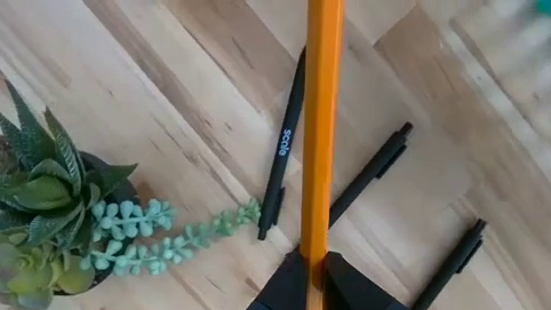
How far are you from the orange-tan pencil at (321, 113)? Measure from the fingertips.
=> 45 mm
